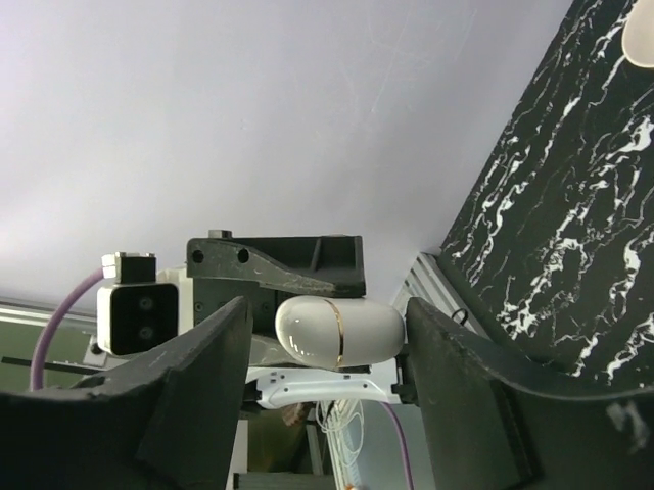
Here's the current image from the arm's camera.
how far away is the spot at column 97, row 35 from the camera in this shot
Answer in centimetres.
54.7 centimetres
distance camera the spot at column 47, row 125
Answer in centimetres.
59.5 centimetres
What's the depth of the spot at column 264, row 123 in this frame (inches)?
25.5 inches
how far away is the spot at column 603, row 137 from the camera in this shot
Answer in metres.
0.488 metres
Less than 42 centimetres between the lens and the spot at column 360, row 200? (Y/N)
N
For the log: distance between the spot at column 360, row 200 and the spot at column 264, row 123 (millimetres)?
223 millimetres
